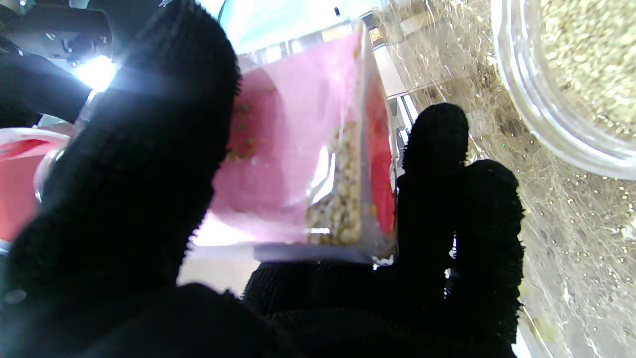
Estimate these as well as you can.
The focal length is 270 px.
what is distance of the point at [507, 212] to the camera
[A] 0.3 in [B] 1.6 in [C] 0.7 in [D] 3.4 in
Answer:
[D] 3.4 in
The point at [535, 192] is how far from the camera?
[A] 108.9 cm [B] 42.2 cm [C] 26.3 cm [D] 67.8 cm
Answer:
[C] 26.3 cm
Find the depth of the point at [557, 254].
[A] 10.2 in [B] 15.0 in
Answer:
[A] 10.2 in
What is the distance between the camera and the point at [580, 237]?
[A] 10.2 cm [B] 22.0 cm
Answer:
[B] 22.0 cm
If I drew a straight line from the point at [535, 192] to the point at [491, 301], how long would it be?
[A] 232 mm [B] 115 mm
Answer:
[A] 232 mm
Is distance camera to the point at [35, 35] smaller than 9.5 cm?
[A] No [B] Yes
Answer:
[A] No
